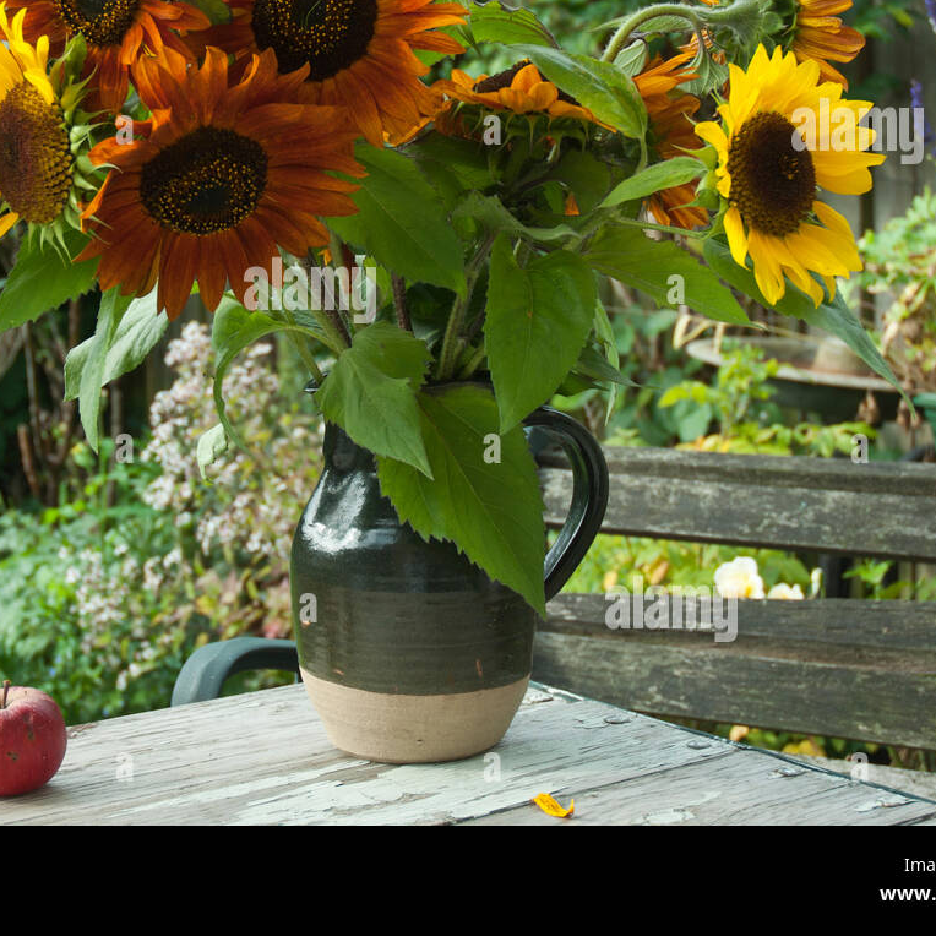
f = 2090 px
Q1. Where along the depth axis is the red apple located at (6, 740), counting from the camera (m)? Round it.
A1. 1.5 m

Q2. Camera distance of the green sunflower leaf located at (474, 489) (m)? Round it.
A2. 1.4 m

